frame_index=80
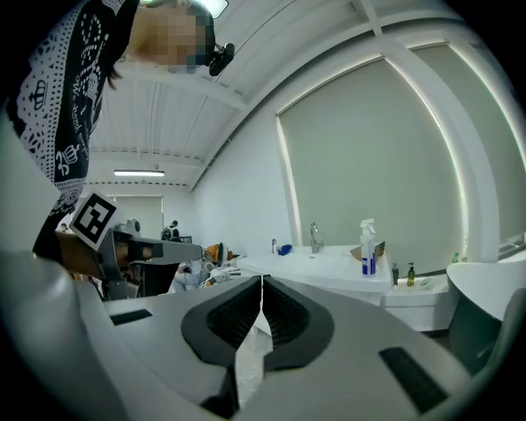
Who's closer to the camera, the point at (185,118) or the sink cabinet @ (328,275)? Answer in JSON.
{"result": "sink cabinet @ (328,275)"}
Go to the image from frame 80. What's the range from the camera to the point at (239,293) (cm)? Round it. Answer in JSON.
{"result_cm": 8}
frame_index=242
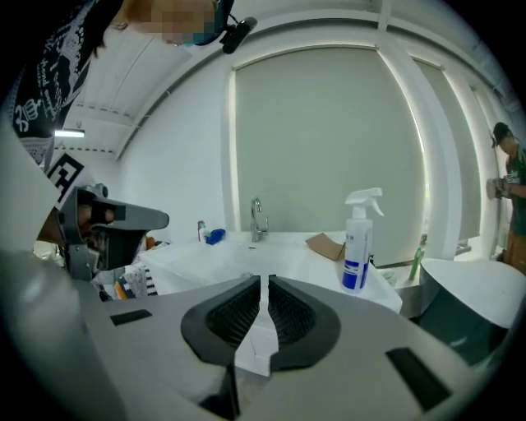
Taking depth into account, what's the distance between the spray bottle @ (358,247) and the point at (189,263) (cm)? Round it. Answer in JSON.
{"result_cm": 60}
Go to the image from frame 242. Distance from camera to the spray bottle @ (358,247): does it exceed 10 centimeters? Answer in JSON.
{"result": true}
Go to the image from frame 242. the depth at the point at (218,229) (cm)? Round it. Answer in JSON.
{"result_cm": 85}
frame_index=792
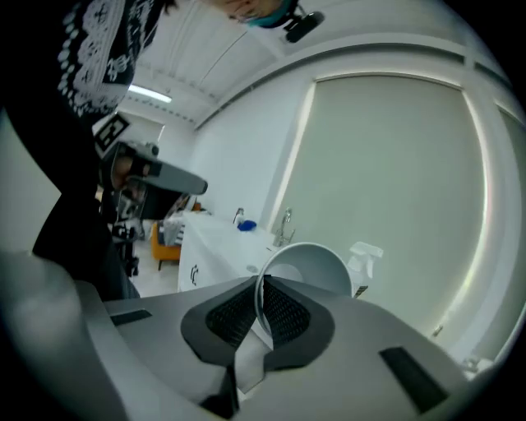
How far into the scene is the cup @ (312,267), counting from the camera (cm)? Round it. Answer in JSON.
{"result_cm": 12}
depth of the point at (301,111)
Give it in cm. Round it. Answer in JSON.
{"result_cm": 95}
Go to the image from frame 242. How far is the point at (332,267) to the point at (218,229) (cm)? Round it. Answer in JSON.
{"result_cm": 74}
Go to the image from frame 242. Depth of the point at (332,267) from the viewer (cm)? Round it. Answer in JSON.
{"result_cm": 38}
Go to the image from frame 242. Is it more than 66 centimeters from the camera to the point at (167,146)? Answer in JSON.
{"result": true}
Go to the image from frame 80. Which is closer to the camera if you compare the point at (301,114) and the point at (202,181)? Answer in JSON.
{"result": "point at (301,114)"}
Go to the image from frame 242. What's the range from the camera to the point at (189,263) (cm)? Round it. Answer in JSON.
{"result_cm": 47}
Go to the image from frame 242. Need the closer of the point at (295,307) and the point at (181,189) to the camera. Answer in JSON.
{"result": "point at (295,307)"}
